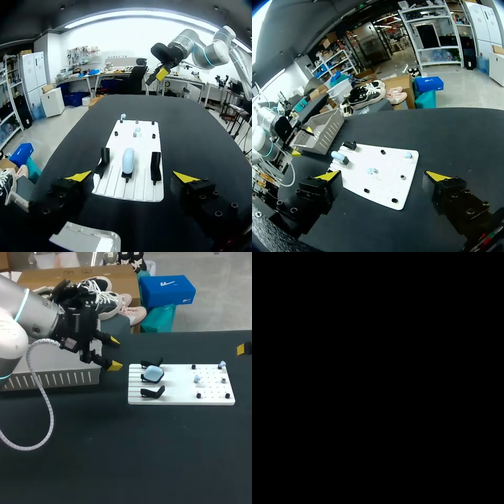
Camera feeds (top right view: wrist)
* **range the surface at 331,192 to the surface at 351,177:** 26 centimeters
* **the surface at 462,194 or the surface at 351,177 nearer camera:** The surface at 462,194
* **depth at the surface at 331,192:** 7 centimeters
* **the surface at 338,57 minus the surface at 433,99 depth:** 198 centimeters
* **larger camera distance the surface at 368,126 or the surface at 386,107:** The surface at 386,107
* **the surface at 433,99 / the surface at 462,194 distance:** 138 centimeters
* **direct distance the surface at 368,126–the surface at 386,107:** 37 centimeters
